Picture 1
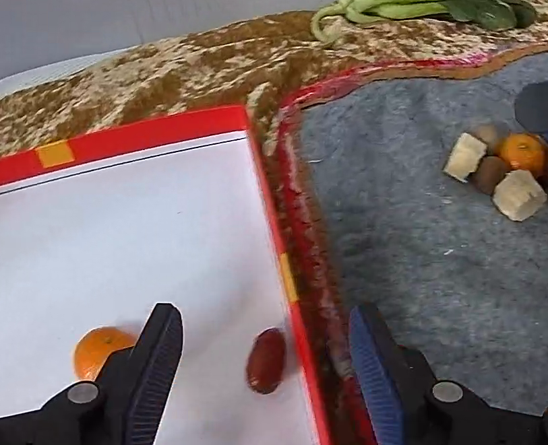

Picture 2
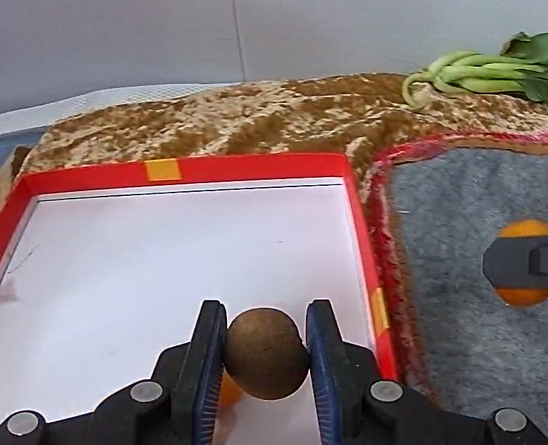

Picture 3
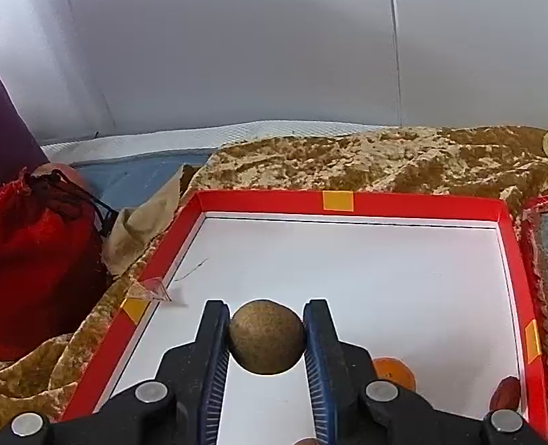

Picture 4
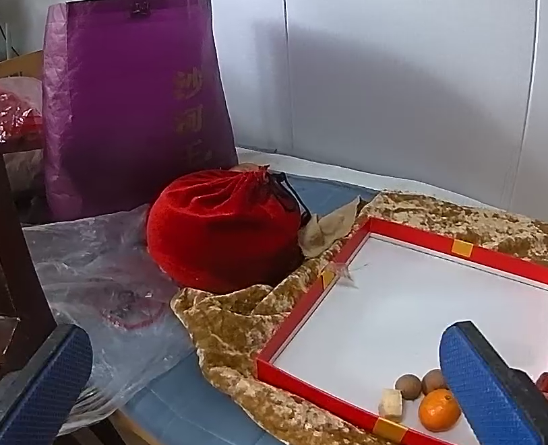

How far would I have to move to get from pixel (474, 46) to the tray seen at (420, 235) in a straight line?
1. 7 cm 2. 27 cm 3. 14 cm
2
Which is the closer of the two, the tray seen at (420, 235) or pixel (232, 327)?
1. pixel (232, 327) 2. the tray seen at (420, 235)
1
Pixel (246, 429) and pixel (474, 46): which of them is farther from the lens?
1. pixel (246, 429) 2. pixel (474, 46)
2
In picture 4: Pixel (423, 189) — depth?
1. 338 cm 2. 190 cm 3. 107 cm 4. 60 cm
4
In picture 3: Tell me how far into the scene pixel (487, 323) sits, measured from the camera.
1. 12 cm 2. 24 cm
2
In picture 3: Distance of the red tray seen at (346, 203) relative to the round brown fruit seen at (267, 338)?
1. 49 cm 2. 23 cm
2
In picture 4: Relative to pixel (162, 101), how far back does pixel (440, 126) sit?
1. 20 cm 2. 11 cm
2
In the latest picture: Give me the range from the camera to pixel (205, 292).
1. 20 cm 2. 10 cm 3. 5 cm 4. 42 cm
4
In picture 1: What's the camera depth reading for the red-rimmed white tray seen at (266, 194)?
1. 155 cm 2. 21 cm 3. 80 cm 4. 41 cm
2
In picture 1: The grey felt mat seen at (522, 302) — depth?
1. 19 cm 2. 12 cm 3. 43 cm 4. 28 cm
1
